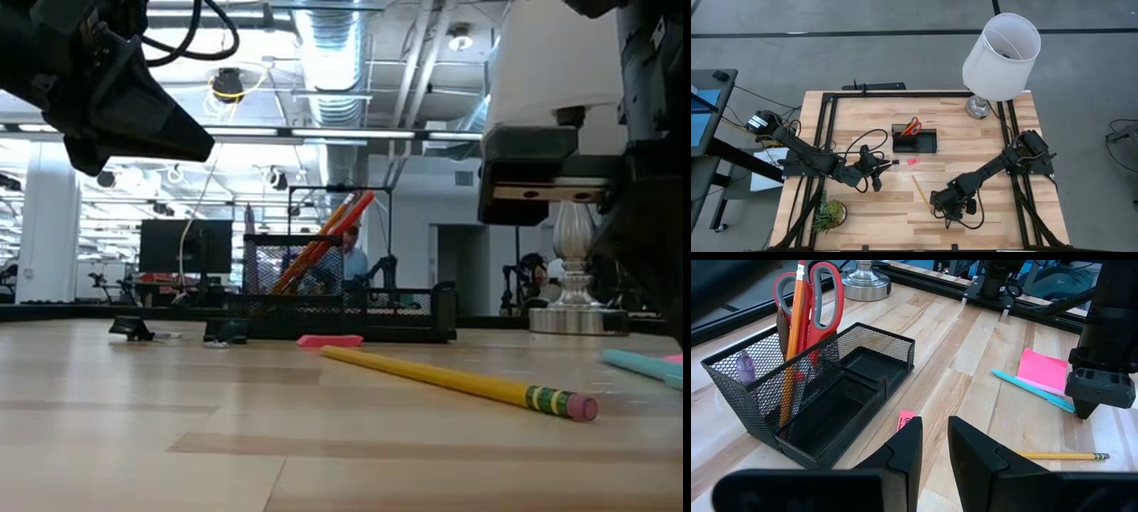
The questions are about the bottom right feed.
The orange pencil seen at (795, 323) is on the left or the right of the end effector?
left
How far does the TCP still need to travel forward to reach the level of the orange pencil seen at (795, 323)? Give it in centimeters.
13.1
